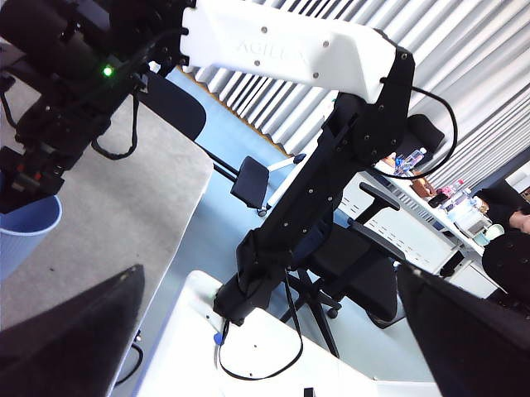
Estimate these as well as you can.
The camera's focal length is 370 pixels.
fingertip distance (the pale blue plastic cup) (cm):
38
